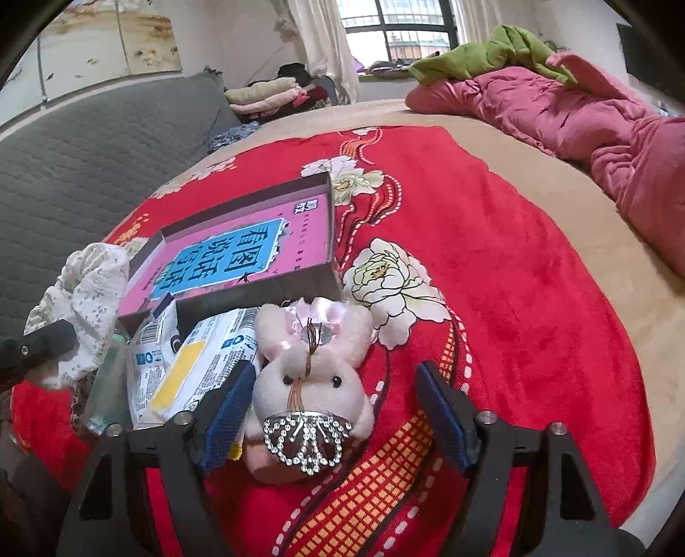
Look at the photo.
I'm trying to figure out if the surface at (216,506) or the surface at (246,208) is closer to the camera. Which?
the surface at (216,506)
Can you tell how far the surface at (313,172) is from the camera? Report lengths in cm.
approximately 42.8 centimeters
Is the camera closer to the surface at (395,142) than to the surface at (316,385)?
no
Give the depth of the surface at (271,294) relative to the camera. Report lengths in cm.
approximately 17.7 centimeters
Tell me the distance from the camera to the surface at (472,426). Report lengths in cm.
approximately 6.8 centimeters
Checking: how far is the surface at (216,506) from the surface at (395,142)? Report lengths in cm.
approximately 59.2 centimeters
Length of the straight line joining the surface at (313,172) and the surface at (472,426)? Report lengths in cm.
approximately 44.9 centimeters
